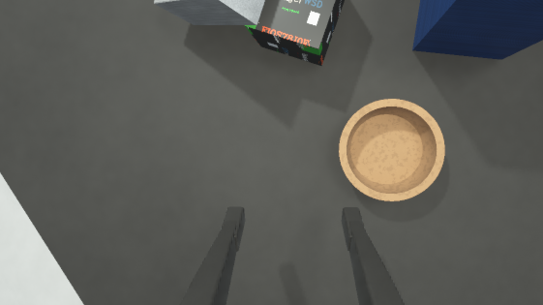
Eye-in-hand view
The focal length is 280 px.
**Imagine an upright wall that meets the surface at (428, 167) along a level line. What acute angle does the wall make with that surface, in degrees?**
11 degrees

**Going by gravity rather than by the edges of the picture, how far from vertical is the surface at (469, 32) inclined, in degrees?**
0 degrees

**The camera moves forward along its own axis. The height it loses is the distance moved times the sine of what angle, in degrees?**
77 degrees

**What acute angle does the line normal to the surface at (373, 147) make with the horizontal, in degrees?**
90 degrees

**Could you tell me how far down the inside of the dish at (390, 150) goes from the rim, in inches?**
0.6 inches

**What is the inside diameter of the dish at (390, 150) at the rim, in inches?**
2.1 inches

